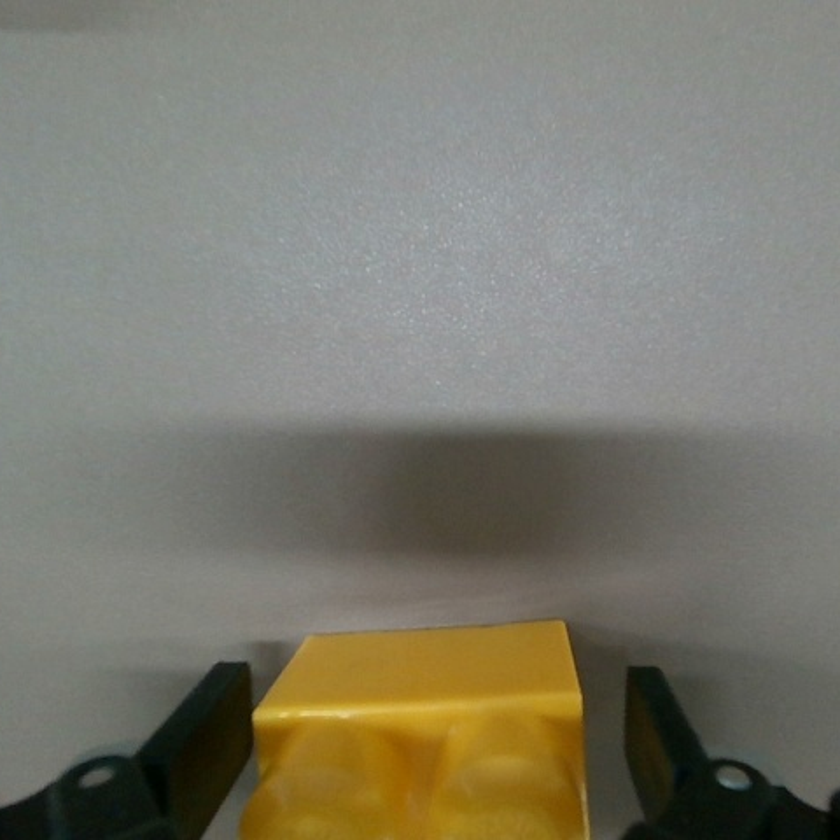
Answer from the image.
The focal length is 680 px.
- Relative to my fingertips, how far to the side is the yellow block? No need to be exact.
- left: 5 mm
